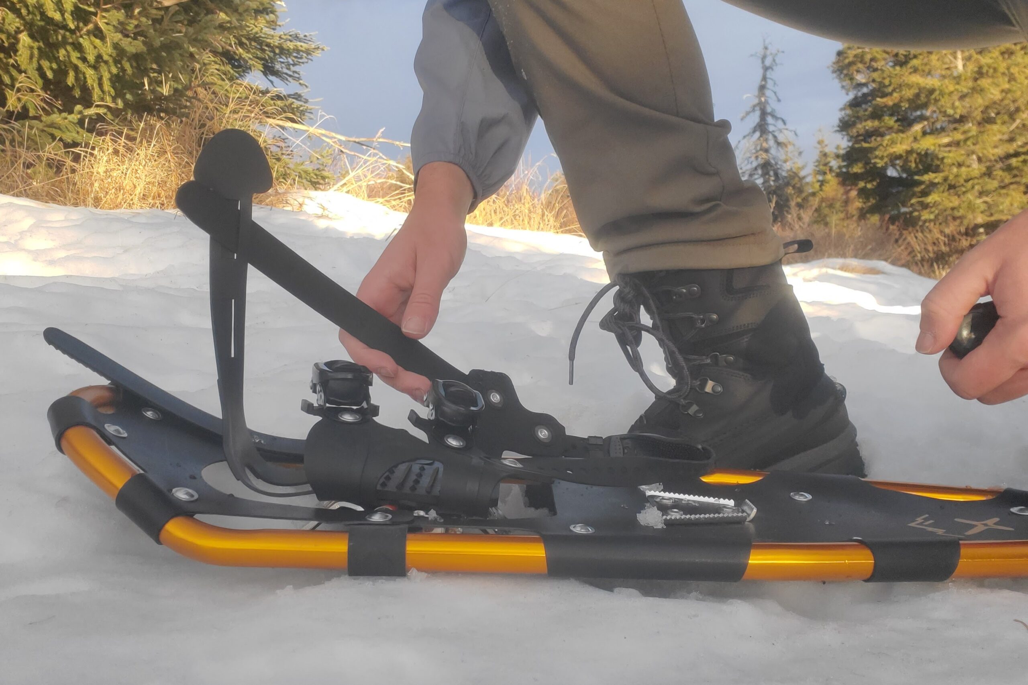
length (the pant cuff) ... 14 cm
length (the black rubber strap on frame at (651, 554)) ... 12 cm
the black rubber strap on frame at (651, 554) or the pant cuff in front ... the black rubber strap on frame
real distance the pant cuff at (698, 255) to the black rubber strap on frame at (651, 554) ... 28 cm
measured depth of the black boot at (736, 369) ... 76 cm
